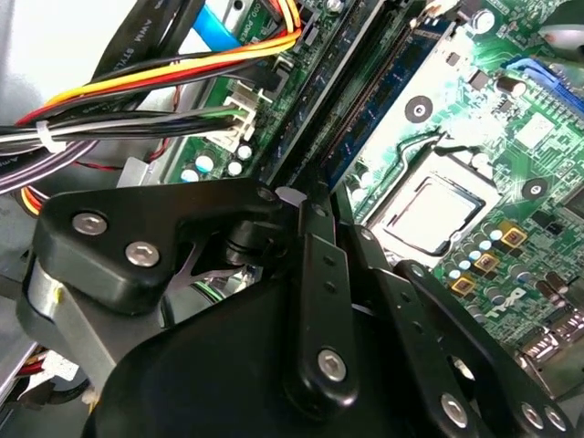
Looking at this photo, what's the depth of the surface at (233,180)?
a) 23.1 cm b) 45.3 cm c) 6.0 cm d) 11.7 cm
d

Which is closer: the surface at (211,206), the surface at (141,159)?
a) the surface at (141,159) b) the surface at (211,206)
b

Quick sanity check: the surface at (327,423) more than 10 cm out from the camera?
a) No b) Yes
a

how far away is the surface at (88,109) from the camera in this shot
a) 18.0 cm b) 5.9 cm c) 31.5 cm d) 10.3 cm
d

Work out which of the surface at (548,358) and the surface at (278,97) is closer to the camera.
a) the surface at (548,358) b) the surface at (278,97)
b

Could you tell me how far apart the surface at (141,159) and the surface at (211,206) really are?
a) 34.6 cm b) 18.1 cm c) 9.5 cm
c

